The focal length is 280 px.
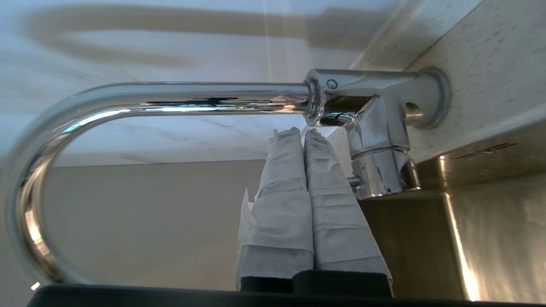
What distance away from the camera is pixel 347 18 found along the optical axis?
0.219 m

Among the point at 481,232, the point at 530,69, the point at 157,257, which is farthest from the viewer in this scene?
the point at 157,257

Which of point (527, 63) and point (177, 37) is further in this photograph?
point (177, 37)

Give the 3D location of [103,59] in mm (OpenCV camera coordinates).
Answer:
(-154, -86, 245)

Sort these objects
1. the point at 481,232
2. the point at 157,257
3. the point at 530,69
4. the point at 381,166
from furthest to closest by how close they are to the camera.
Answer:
1. the point at 157,257
2. the point at 481,232
3. the point at 381,166
4. the point at 530,69

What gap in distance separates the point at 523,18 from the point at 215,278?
58.1cm

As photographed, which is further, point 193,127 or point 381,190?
point 193,127

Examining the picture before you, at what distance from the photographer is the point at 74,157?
20.03 inches

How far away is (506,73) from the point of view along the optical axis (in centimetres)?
17.2

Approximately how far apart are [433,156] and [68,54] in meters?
0.333

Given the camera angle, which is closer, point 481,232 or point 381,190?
point 381,190

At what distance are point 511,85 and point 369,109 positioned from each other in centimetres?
8.8

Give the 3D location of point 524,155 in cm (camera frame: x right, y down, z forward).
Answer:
(22.5, 0.1, 24.3)

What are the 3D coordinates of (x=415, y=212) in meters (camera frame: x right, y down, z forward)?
(0.250, 0.102, 0.481)

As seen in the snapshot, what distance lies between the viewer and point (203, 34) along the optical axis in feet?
0.740

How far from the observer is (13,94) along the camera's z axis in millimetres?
284

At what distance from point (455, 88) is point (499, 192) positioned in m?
0.276

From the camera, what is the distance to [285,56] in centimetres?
26.5

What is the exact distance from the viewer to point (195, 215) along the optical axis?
578mm

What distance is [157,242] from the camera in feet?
1.811

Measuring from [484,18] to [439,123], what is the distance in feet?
0.267

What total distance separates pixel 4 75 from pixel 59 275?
195 mm

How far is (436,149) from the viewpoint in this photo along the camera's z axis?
0.238 meters
